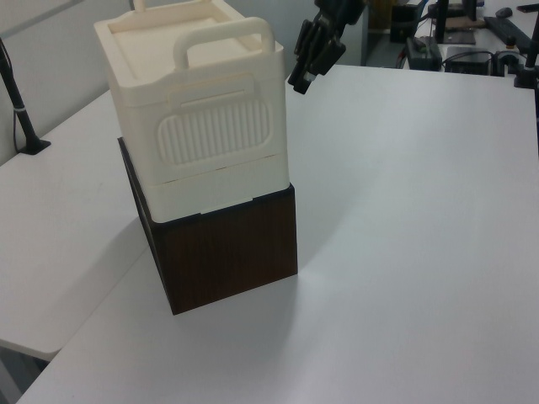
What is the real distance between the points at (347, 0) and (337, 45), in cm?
6.8
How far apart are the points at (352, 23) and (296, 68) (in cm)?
11.7
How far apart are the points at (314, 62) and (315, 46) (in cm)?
2.8
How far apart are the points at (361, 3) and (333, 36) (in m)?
0.064
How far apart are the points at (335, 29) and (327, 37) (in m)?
0.017
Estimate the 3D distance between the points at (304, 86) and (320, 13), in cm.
11.8
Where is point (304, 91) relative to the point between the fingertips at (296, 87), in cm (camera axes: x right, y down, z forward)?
1.2, 1.0, -1.5
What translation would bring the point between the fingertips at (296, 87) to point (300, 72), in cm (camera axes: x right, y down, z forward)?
0.6, -2.5, 0.4
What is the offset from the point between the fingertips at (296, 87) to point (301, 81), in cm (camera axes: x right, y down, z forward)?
0.7, -0.4, -2.7
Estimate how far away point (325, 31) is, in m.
0.791
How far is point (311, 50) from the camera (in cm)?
80.5
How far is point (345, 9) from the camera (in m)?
0.768
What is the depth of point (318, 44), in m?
0.802
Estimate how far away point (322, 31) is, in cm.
79.5
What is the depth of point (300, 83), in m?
0.830
